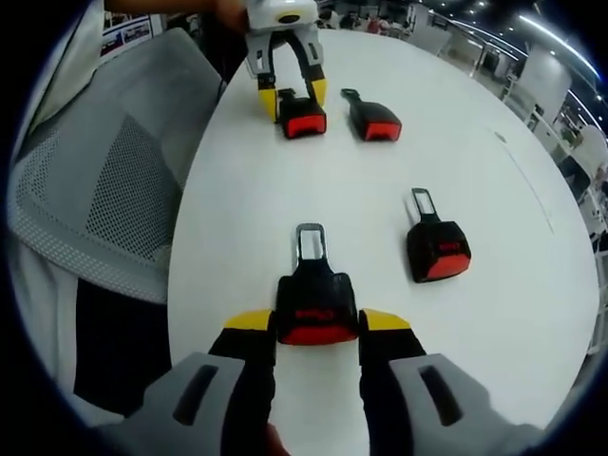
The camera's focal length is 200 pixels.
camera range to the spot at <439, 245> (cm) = 13
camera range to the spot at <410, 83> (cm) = 36
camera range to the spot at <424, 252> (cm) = 14
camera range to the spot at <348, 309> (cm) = 12
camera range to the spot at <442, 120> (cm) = 29
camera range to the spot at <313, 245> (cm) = 16
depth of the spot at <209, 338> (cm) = 12
